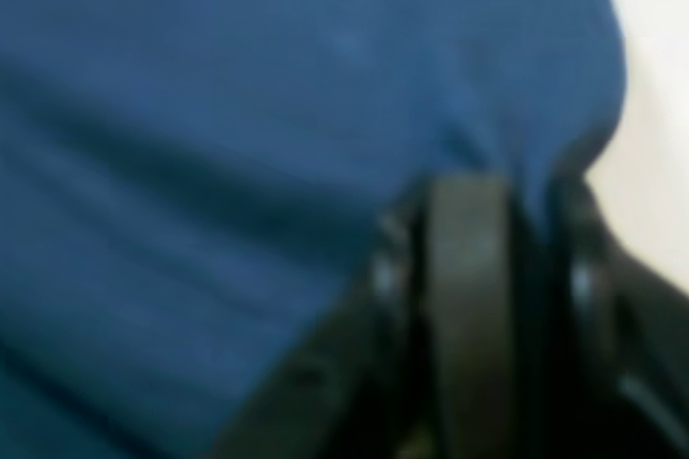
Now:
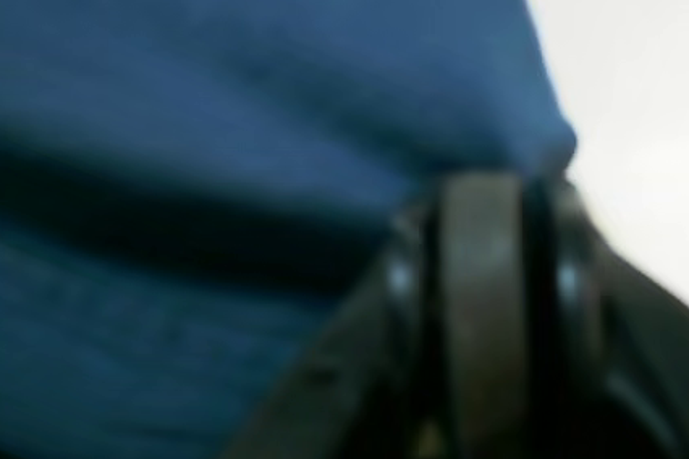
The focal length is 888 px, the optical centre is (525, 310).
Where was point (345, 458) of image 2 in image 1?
on the gripper
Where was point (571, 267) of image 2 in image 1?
on the gripper
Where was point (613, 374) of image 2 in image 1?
on the gripper
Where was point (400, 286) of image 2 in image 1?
on the gripper
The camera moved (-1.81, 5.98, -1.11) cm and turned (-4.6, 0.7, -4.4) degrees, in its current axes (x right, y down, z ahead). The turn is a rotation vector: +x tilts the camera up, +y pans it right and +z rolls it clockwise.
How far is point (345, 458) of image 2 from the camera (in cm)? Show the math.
In image 1: it moves with the camera, so can't triangulate
Estimated depth ~ 7.7 cm
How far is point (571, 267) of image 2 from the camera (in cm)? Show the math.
In image 1: it moves with the camera, so can't triangulate
Estimated depth ~ 9.7 cm
